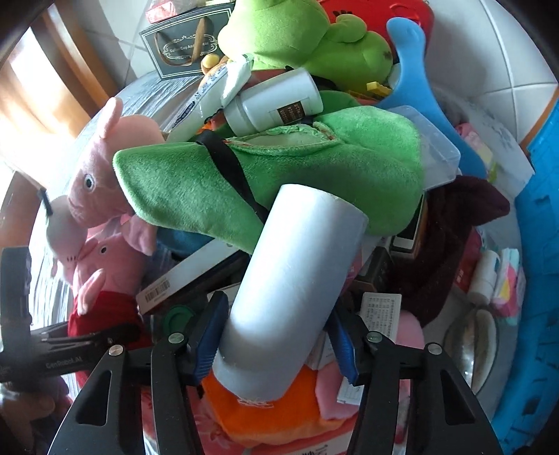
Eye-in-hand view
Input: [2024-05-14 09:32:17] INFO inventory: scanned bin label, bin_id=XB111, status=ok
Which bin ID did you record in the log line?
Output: The bin ID recorded was XB111.
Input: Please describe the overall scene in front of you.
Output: I'm looking down at a cluttered pile of mixed items, including soft toys, boxes and plastic containers. A plain white, rounded object is between my black gripper fingers, with green fabric behind it. A pink plush toy is on the left and a bright blue surface is on the right.
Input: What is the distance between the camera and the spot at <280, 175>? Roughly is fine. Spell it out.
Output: eleven centimetres
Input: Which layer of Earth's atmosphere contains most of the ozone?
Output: The stratosphere
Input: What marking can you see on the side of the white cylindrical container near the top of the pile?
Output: A dark label with small print
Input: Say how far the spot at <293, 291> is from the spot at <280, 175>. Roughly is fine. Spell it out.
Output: six centimetres
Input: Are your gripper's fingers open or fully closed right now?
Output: My gripper's fingers are open, with a gap between them.
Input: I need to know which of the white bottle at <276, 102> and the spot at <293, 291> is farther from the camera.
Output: the white bottle
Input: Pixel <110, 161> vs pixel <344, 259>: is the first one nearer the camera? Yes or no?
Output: no
